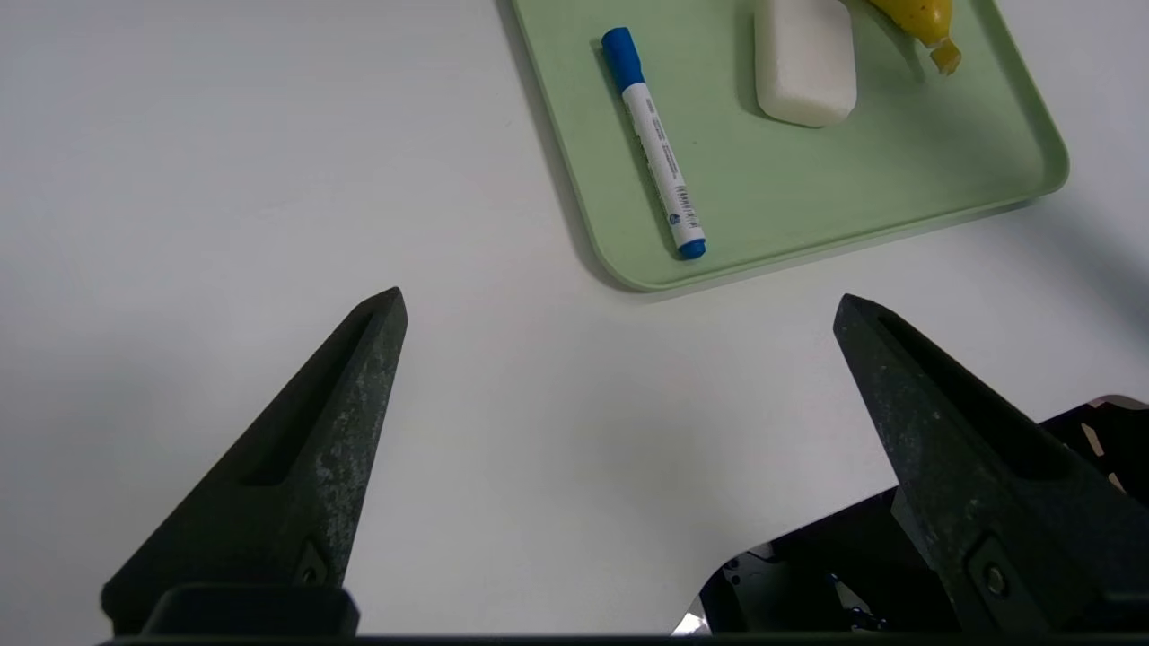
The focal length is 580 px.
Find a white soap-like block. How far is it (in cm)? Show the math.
Pixel: (803, 34)
Endpoints: (755, 64), (853, 61)
Span in pixels = √((853 − 755)² + (64 − 61)²) = 98 px
Real span ≈ 6.3 cm
Distance from the camera = focal length × real span / span in pixels = 580 × 6.3 / 98 = 37.3 cm
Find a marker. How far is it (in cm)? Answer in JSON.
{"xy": [620, 52], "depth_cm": 33.7}
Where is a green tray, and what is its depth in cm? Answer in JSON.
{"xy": [943, 151], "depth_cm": 40.3}
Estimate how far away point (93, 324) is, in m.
0.252
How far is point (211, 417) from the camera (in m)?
0.254
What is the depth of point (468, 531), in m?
0.269
